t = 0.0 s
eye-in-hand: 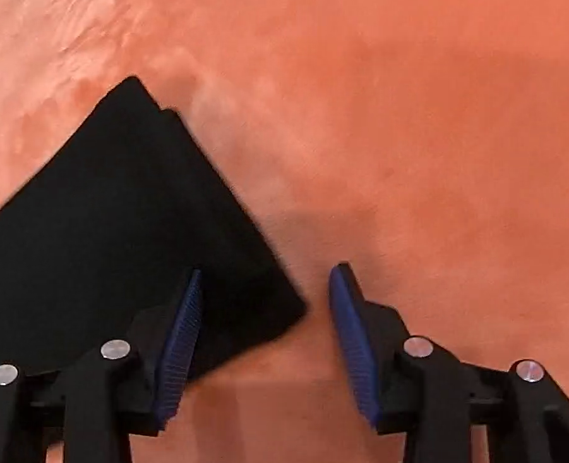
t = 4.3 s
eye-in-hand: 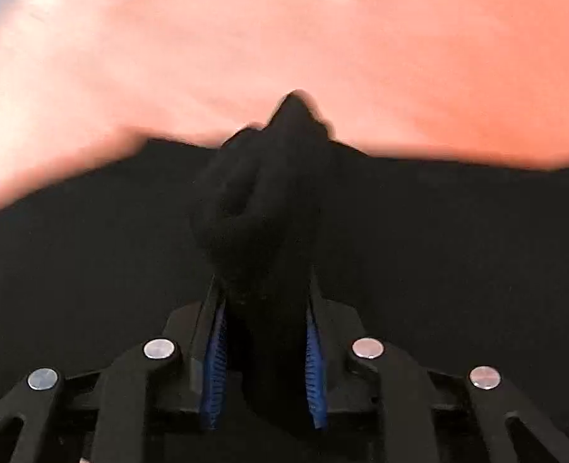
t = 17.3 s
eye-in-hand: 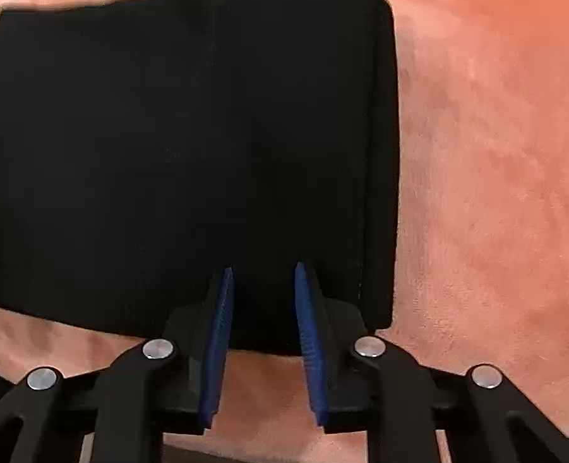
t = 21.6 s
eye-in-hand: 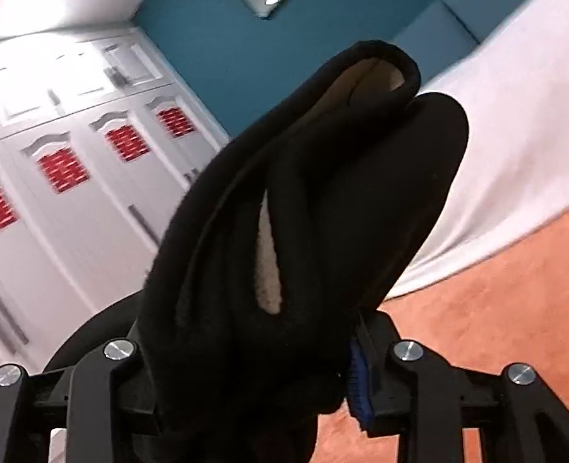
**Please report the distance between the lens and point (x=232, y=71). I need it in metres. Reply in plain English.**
About 2.08 meters.

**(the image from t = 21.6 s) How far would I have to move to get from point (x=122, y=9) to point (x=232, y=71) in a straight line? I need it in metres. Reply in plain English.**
Roughly 0.87 meters in a straight line.

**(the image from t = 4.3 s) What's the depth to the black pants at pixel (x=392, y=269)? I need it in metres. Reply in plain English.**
The black pants at pixel (x=392, y=269) sits about 0.19 meters away.

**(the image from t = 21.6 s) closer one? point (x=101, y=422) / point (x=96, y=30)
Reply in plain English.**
The closer one is point (x=101, y=422).

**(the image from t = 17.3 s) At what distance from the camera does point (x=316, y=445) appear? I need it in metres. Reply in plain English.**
About 0.15 meters.

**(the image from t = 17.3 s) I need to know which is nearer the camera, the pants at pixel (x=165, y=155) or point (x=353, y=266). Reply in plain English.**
Point (x=353, y=266) is nearer the lens.

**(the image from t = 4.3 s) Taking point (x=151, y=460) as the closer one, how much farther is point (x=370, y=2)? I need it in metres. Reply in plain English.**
That's about 0.21 meters.

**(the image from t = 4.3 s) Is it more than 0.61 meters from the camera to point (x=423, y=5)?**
No.

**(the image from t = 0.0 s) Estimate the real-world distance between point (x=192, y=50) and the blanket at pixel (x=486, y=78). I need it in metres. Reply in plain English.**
Best guess: 0.15 meters.

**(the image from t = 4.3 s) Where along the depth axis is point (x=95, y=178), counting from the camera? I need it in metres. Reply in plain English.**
Somewhere near 0.28 meters.

